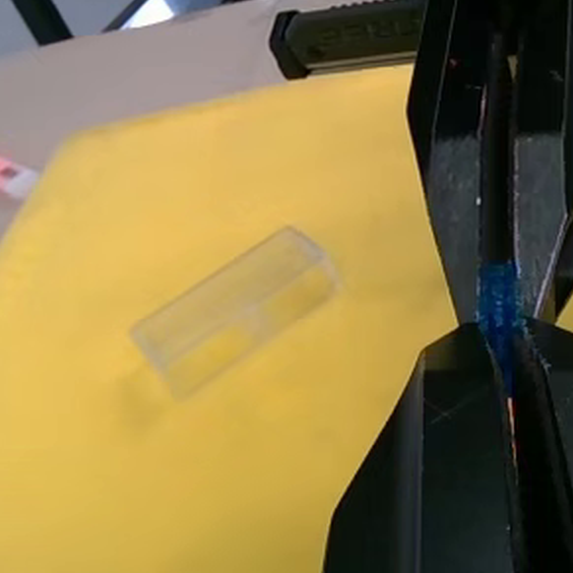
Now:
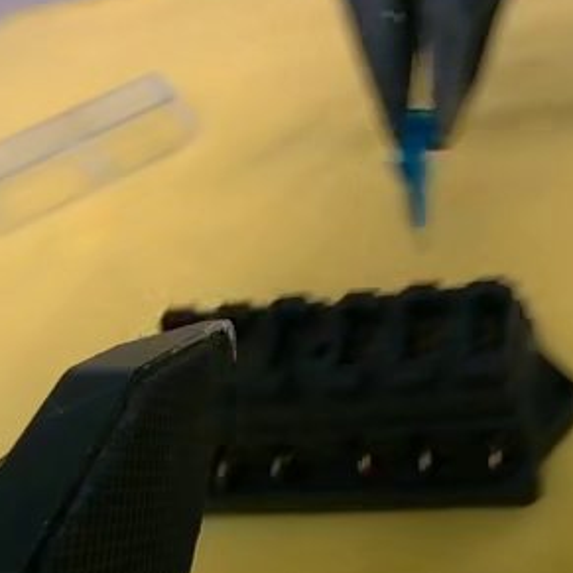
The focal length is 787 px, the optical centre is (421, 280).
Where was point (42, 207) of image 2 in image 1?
[219, 368]
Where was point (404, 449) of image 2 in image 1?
out of view
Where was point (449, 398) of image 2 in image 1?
out of view
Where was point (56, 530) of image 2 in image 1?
on the gripper
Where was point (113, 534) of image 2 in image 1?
on the gripper
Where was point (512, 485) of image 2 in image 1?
out of view
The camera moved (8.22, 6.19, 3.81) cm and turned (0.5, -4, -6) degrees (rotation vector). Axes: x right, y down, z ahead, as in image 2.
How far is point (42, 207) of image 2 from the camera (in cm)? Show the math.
Same point in image 1: (219, 368)
Lens distortion: small
Corrected for the turn = (219, 368) rotated by (-0.5, 4, 6) degrees = (268, 355)
Shift in x = 268 - 42 = 226 px
Pixels from centre = 268 - 421 = -153 px
Depth = (focal length · move right - pixels from centre · move ahead) / shift = (787 · 8.22 - (-153) · 3.81) / 226 = (6469.14 - (-582.93)) / 226 = 7052.07 / 226 = 31.2 cm
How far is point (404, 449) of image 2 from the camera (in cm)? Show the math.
Same point in image 1: out of view, so can't triangulate
Estimated depth ≈ 16.1 cm
